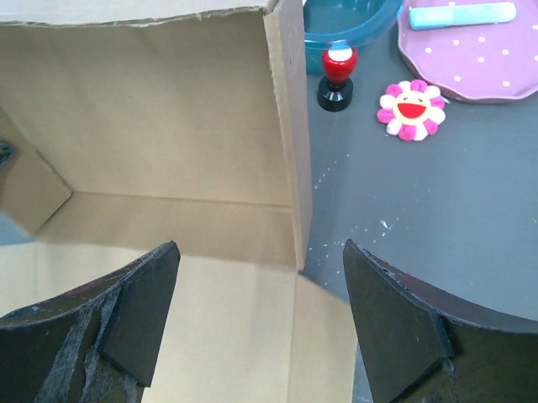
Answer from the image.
Would lifting the paper box at pixel 154,121 straight up in the picture leave it on the left side of the image?
=> yes
Say someone nudges the pink flower toy straight toward the middle of the picture. Would it slide left or right?
=> left
Which way does the pink dotted plate at pixel 479,63 travel if it's shoved inward, toward the photo's middle, right or left?
=> left
